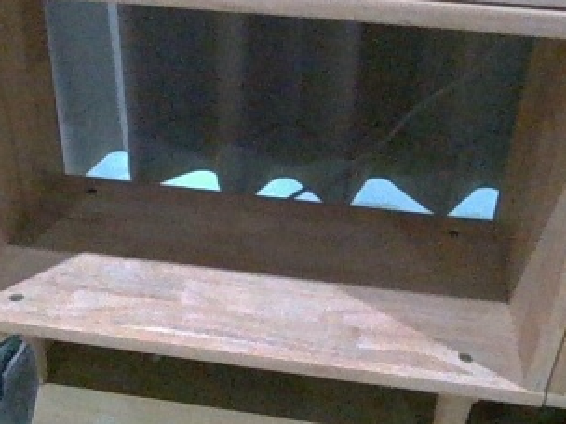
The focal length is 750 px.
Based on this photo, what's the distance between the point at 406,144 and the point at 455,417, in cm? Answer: About 34.0 centimeters.
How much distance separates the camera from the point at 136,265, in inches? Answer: The camera is 32.3 inches from the point at 136,265.
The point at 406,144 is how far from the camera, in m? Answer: The depth is 0.936 meters.
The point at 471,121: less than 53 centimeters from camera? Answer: Nope
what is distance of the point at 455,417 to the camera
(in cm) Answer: Roughly 77.7 centimeters.
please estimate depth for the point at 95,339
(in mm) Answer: It's about 726 millimeters away.
